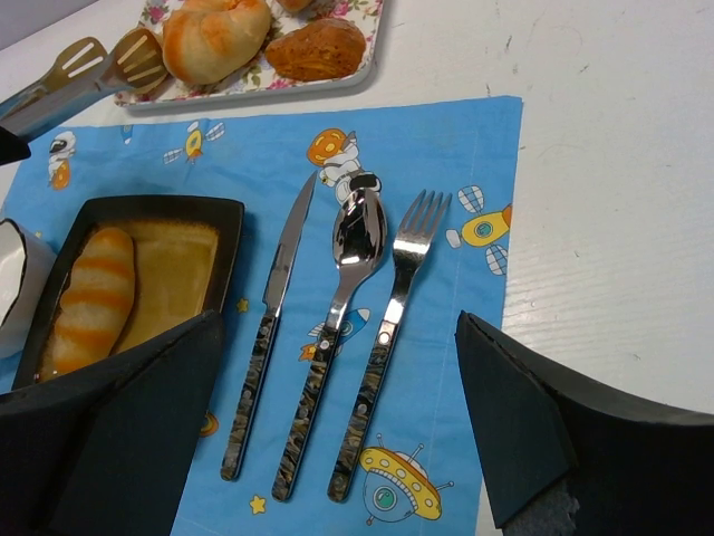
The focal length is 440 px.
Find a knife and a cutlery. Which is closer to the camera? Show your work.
Knife: pixel (281, 268), depth ≈ 33.4 cm
Cutlery: pixel (420, 223), depth ≈ 29.4 cm
Depths: 29.4 < 33.4
Closer to the camera: cutlery
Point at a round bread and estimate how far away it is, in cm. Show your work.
Pixel: (212, 36)
Edges: (163, 41), (262, 41)
Apparent size = 262 - 163 = 99 px
True size ≈ 8.9 cm
Distance = focal length × true size / apparent size = 440 × 8.9 / 99 = 39.6 cm
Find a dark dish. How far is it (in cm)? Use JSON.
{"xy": [186, 237], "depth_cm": 36.6}
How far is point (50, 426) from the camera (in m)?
0.064
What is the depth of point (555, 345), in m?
0.252
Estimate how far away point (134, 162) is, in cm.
43.4
